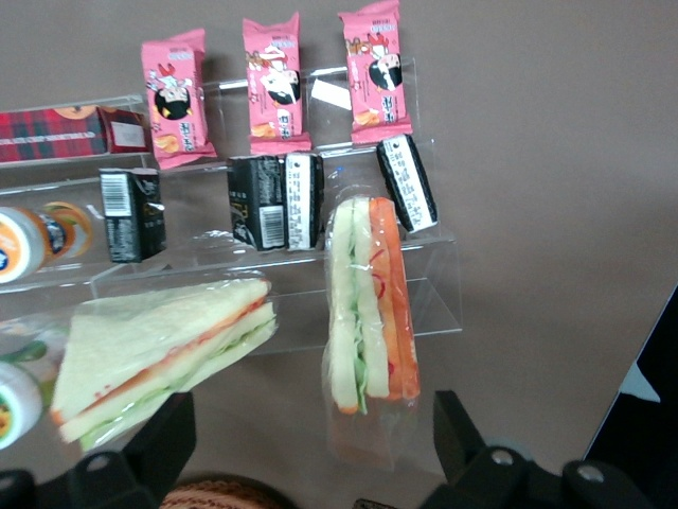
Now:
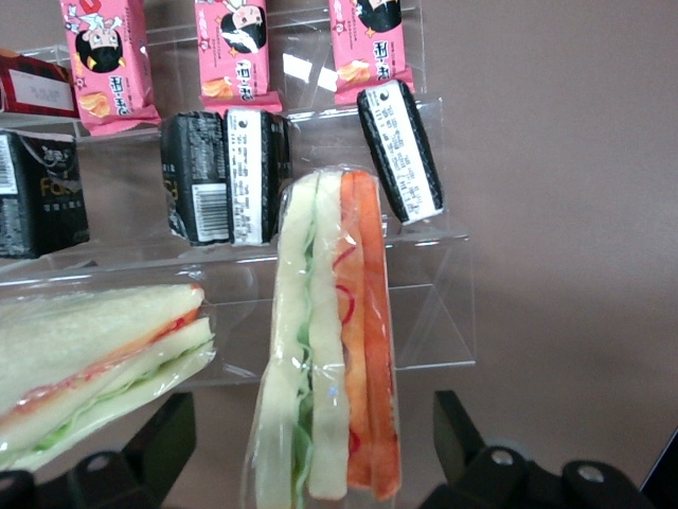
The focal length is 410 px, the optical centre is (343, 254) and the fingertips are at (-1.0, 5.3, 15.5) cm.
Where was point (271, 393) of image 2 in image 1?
[339, 340]
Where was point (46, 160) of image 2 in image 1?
[146, 190]
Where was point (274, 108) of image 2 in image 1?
[306, 144]
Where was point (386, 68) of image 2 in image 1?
[391, 115]
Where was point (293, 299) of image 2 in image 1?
[346, 283]
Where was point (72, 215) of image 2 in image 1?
[159, 230]
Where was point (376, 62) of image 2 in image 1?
[384, 111]
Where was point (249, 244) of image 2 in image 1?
[300, 249]
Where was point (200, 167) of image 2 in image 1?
[265, 194]
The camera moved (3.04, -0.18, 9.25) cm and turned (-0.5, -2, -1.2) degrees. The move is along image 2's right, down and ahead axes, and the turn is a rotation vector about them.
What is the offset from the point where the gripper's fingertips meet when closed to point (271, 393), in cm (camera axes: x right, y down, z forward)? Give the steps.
Match in image 1: (339, 340)
Lens distortion: small
Without the rotation = (339, 340) rotated by (0.5, 2, 1.2) degrees = (352, 336)
Shift in x = 352 - 271 = 81 px
Pixels from centre = 352 - 343 = 9 px
Depth = (focal length * move right - pixels from centre * move ahead) / shift = (410 * 3.04 - 9 * 9.25) / 81 = (1246.4 - 83.25) / 81 = 1163.15 / 81 = 14.4 cm
Right of the camera = (x - centre x) * depth / focal length = (271 - 343) * 14.4 / 410 = -2.5 cm
Down from the camera = (y - centre y) * depth / focal length = (393 - 254) * 14.4 / 410 = 4.9 cm
Offset = (right, down, depth) - fingertips = (-2.5, 4.9, 14.4) - (-1.0, 5.3, 15.5) = (-1.5, -0.4, -1.1) cm
Between the fingers? yes
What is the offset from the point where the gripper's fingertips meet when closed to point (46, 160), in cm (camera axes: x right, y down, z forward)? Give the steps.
Match in image 1: (146, 190)
Lens distortion: small
Without the rotation = (146, 190) rotated by (0.5, 2, 1.2) degrees = (164, 183)
Shift in x = 164 - 46 = 118 px
Pixels from centre = 164 - 343 = -179 px
Depth = (focal length * move right - pixels from centre * move ahead) / shift = (410 * 3.04 - (-179) * 9.25) / 118 = (1246.4 - (-1655.75)) / 118 = 2902.15 / 118 = 24.6 cm
Right of the camera: about -18.1 cm
Down from the camera: about -5.8 cm
Offset = (right, down, depth) - fingertips = (-18.1, -5.8, 24.6) - (-1.0, 5.3, 15.5) = (-17.1, -11.1, 9.1) cm
Between the fingers? no
